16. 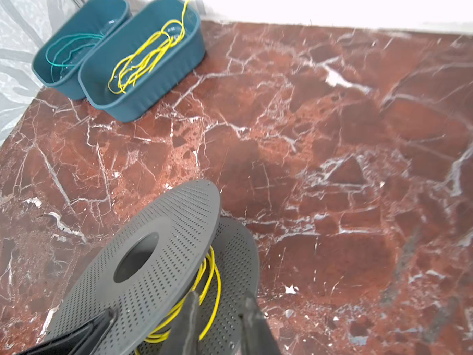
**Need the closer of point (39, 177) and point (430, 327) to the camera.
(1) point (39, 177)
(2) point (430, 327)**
2

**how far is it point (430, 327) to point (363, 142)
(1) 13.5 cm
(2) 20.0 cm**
2

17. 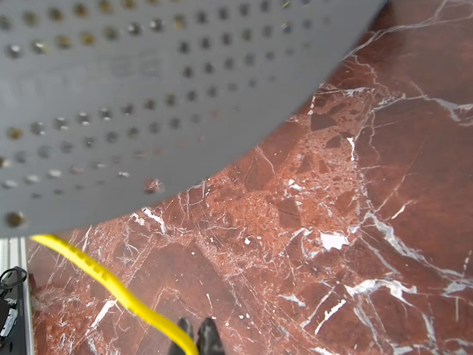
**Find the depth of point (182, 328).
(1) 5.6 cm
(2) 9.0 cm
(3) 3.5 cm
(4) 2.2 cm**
2

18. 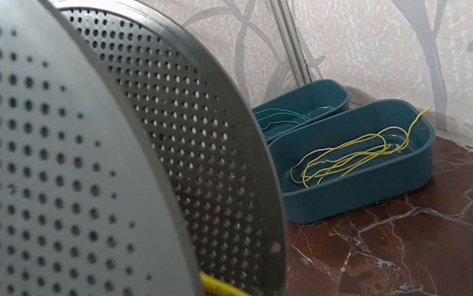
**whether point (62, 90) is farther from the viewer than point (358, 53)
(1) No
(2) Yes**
1

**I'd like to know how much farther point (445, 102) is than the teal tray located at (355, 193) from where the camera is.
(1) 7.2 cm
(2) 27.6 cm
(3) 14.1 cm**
1

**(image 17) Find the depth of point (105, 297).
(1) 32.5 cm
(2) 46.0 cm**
1

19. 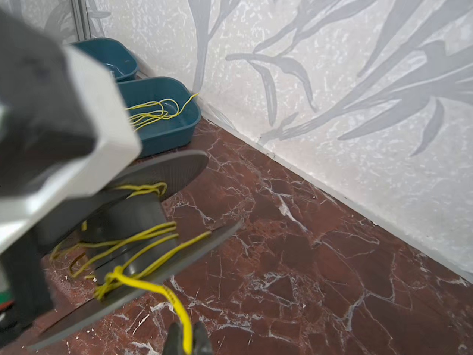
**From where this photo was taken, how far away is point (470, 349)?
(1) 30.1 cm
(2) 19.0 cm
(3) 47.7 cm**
3

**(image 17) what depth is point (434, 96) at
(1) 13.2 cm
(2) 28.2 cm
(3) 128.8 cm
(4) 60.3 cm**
2

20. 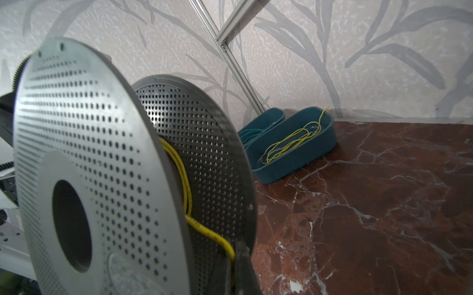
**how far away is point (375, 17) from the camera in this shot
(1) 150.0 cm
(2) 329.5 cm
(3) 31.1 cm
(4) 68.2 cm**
3

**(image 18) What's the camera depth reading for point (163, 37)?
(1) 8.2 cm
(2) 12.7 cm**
2

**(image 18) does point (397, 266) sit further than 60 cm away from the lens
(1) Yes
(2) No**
2

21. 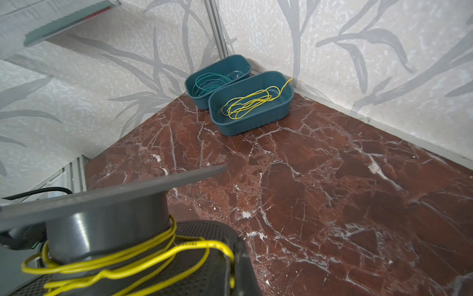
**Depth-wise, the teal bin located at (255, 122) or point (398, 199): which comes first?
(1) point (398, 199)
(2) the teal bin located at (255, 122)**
1

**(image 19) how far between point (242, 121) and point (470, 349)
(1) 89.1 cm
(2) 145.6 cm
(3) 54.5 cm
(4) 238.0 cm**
3

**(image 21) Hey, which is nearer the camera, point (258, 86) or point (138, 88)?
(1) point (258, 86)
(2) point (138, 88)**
1

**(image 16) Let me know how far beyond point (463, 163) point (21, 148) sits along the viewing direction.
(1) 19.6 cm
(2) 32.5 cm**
1

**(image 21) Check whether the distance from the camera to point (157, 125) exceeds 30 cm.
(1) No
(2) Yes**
2

